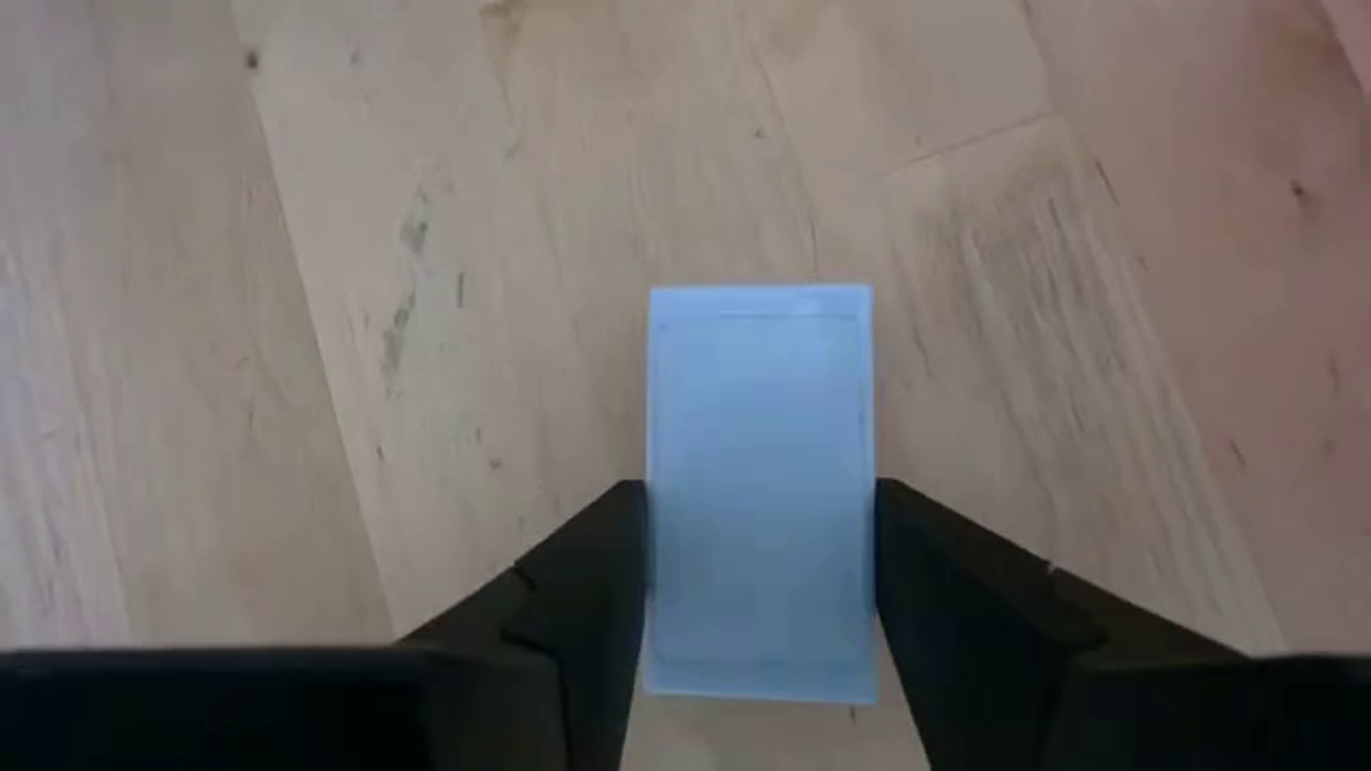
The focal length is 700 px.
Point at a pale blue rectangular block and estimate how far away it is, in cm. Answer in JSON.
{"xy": [759, 350], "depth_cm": 10.6}
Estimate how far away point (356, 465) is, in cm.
12.4
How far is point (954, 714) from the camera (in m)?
0.077
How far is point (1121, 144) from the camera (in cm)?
11.9
